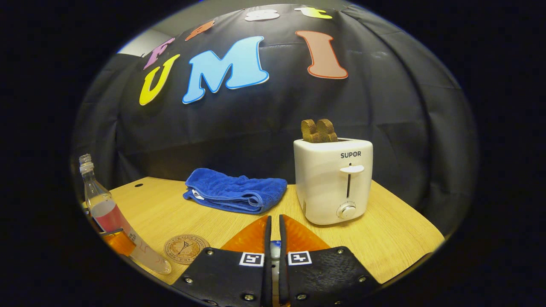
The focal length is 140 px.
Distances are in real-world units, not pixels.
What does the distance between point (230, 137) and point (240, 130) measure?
42 mm

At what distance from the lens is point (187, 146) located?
1.447 ft

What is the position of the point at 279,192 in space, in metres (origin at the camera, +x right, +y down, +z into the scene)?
(0.016, 0.101, 0.328)

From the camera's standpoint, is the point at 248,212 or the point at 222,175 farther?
the point at 222,175

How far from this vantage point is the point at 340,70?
361 millimetres

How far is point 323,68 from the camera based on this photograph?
36.3 cm

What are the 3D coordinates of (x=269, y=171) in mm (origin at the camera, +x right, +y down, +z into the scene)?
(-13, 52, 445)

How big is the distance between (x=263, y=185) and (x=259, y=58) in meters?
0.490

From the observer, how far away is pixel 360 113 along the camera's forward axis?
382mm

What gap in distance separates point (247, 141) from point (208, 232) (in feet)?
1.045

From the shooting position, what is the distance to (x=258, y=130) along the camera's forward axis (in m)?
0.417

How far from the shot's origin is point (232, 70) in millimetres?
370

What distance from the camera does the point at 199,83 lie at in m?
0.385

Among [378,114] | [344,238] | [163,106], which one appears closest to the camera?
[344,238]

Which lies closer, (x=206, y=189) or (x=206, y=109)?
(x=206, y=189)

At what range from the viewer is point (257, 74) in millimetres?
365

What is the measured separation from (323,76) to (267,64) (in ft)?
0.654

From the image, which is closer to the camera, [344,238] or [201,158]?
[344,238]

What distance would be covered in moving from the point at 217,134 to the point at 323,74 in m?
0.436

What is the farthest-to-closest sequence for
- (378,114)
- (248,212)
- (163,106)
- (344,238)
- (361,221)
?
1. (163,106)
2. (378,114)
3. (248,212)
4. (361,221)
5. (344,238)

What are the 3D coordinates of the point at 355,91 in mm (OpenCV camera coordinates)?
(296, -267, 371)

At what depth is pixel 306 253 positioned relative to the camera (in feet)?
0.197

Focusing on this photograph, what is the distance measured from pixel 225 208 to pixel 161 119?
0.510 meters
